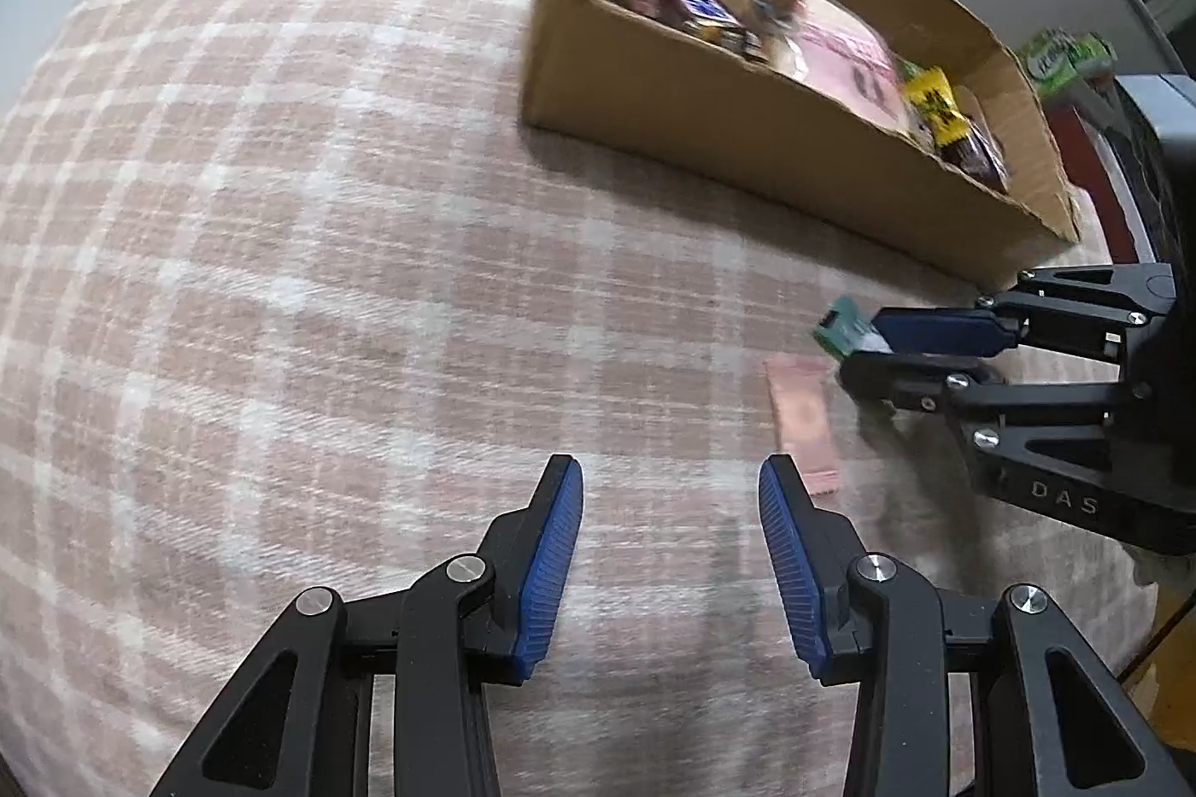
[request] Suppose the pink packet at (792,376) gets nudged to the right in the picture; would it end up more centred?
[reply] no
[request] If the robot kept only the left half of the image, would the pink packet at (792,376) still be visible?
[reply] no
